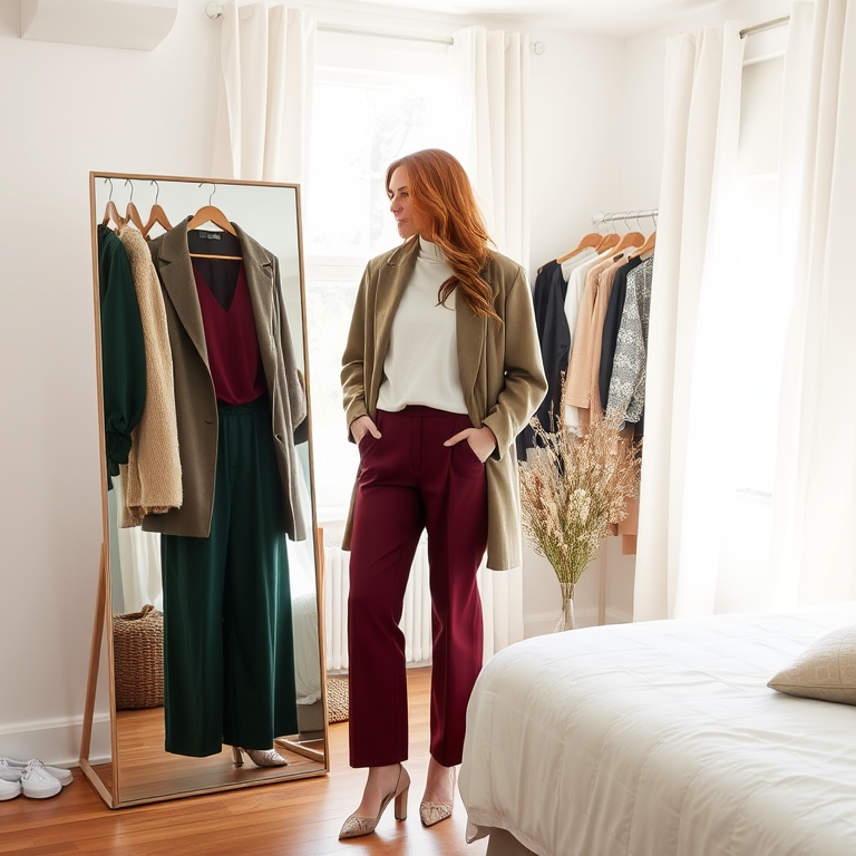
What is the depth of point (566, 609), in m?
3.469
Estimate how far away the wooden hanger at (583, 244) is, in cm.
397.9
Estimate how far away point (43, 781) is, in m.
2.840
